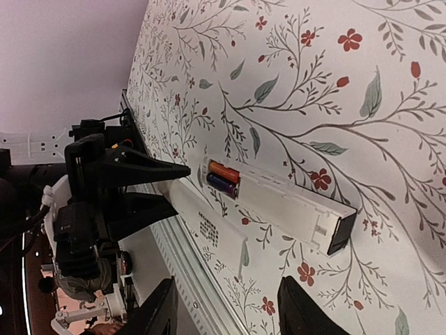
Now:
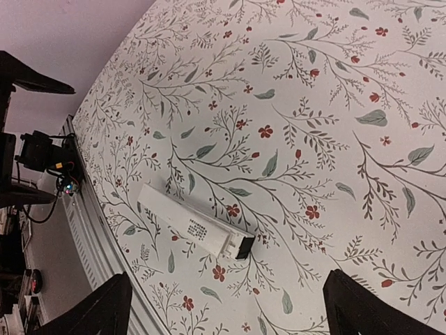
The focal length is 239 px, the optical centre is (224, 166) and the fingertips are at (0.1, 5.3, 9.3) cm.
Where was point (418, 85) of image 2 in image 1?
out of view
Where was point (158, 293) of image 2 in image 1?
[234, 288]
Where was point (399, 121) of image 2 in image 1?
out of view
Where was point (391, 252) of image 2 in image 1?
out of view
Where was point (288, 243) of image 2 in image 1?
[412, 235]
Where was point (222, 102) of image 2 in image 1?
[273, 15]
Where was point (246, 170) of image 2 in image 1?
[332, 110]
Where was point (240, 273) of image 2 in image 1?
[335, 277]
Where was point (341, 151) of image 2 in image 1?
out of view
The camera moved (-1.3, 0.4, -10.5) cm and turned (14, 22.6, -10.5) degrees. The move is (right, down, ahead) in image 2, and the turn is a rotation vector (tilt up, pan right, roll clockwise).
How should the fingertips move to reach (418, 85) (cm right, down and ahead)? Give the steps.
In image 1: out of view, so can't triangulate
Estimated depth ≈ 18.3 cm
Right of the camera ≈ 20.5 cm
Down from the camera ≈ -8.5 cm
Offset = (right, down, depth) − fingertips = (20.5, -8.5, 18.3) − (0.1, 5.3, 9.3) = (20.4, -13.8, 9.0) cm
Between the fingers? no
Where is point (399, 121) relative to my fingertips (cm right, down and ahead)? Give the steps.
In image 1: out of view, so can't triangulate
Estimated depth ≈ 19.0 cm
Right of the camera ≈ 17.5 cm
Down from the camera ≈ -4.5 cm
Offset = (right, down, depth) − fingertips = (17.5, -4.5, 19.0) − (0.1, 5.3, 9.3) = (17.4, -9.8, 9.7) cm
Between the fingers? no
